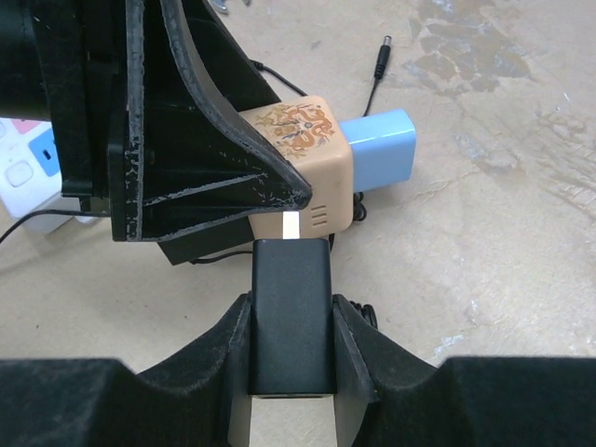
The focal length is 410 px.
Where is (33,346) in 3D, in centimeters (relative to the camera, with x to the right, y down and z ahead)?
(-16.6, 7.7, 25.1)

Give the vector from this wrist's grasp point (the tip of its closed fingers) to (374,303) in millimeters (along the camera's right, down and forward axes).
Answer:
(48, 20, 98)

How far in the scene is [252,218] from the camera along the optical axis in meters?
0.199

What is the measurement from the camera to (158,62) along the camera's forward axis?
11.0cm

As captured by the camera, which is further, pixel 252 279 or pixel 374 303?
pixel 374 303

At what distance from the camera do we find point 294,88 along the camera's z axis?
0.985 feet

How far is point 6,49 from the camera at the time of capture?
11.5 cm

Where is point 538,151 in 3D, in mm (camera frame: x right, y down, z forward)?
(163, -49, 272)

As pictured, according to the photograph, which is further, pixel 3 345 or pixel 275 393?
pixel 3 345

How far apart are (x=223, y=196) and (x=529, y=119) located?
0.231 metres

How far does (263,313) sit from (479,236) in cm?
18.4

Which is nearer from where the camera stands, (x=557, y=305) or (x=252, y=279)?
(x=252, y=279)

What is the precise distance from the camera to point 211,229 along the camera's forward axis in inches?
7.79

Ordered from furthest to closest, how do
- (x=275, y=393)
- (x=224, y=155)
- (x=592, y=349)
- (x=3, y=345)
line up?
(x=3, y=345), (x=592, y=349), (x=224, y=155), (x=275, y=393)

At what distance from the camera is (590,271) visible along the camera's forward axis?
0.796 ft

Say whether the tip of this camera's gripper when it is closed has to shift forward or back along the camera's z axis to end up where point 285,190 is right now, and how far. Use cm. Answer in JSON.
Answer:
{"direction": "forward", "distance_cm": 2.9}

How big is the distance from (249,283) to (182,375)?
18.2 centimetres

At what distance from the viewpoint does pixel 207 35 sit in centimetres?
18.3

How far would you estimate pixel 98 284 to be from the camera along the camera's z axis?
261 millimetres

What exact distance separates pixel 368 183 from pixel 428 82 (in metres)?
0.115

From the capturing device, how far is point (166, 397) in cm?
4.5

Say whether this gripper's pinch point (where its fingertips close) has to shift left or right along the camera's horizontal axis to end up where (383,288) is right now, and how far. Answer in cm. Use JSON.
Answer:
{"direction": "right", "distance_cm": 5.4}

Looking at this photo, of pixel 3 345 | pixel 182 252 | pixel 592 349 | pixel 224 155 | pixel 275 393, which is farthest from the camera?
pixel 3 345

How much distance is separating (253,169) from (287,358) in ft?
0.253

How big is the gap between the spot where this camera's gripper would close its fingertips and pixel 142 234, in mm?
63

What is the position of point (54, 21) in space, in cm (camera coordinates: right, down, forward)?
(-6.2, -5.1, 10.2)

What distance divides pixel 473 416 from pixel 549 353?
0.796 feet
